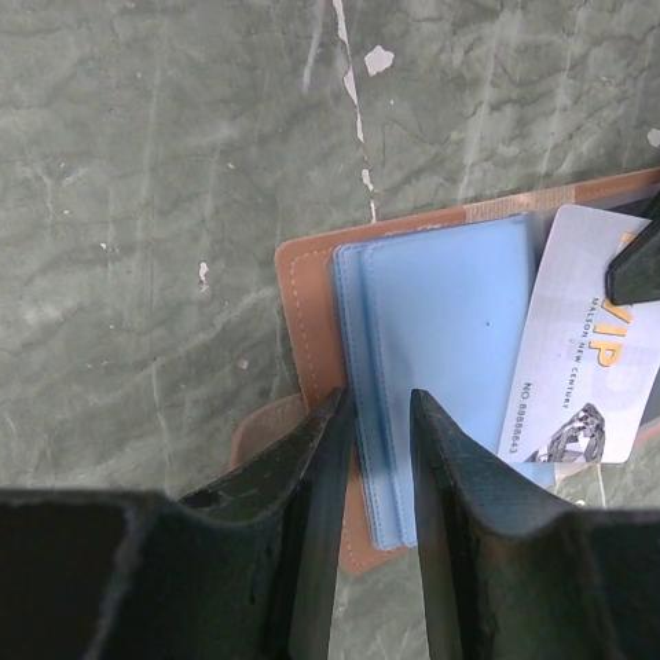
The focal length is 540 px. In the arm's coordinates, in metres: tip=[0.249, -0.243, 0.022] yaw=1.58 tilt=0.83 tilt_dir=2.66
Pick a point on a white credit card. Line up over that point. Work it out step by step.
White credit card: at (591, 354)
Going straight down, the gripper lands at: (378, 395)
Gap right in the image ≈ 0.072 m
Gap up in the image ≈ 0.007 m
Image right, in the arm's axes = (cos(yaw), sin(yaw)) = (cos(1.58), sin(1.58)) = (-0.009, 1.000)
Image up, in the arm's axes = (-sin(yaw), cos(yaw)) = (-1.000, -0.009)
Move = gap right × image right + gap up × image up = 0.072 × (-0.009, 1.000) + 0.007 × (-1.000, -0.009) = (-0.008, 0.072) m
Target = tip + move = (0.249, -0.243) + (-0.008, 0.072) = (0.241, -0.171) m
Distance to move = √((-0.008)² + 0.072²) = 0.072 m
Lined up before the move (within 0.02 m)? 0.072 ≥ 0.02, so no
